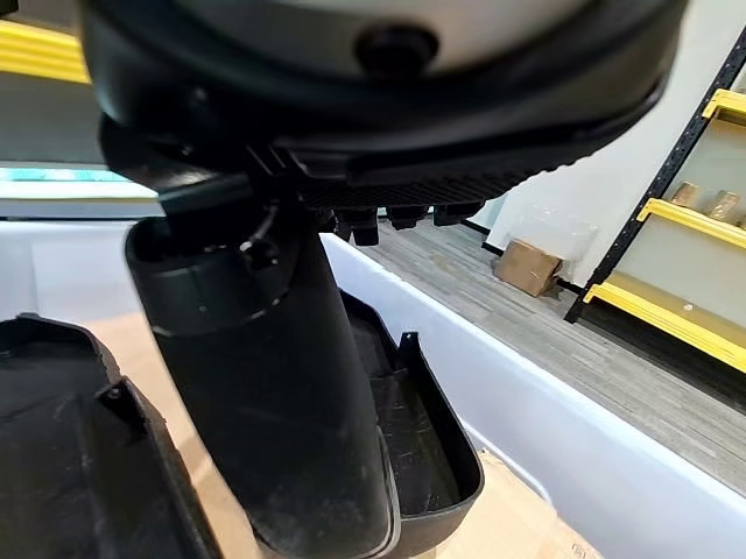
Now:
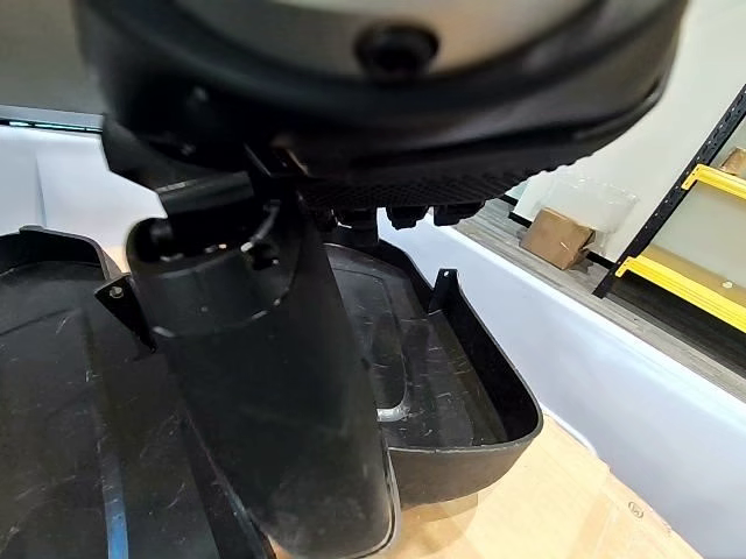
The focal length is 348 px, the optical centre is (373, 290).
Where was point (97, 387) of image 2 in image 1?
[93, 470]
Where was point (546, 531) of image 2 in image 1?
out of view
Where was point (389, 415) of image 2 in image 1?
hidden
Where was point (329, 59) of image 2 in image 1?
on the gripper
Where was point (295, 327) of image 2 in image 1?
on the gripper
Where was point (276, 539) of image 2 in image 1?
on the gripper
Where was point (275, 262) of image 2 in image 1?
on the gripper
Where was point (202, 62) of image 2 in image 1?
on the gripper
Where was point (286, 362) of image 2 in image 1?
on the gripper
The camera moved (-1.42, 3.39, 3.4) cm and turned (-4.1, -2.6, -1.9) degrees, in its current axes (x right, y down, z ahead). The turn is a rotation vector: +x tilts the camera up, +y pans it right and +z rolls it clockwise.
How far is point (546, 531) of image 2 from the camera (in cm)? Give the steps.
Same point in image 1: out of view, so can't triangulate
Estimated depth ~ 19.1 cm
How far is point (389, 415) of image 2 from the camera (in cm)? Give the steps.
Same point in image 1: hidden, so can't triangulate
Estimated depth ~ 20.3 cm
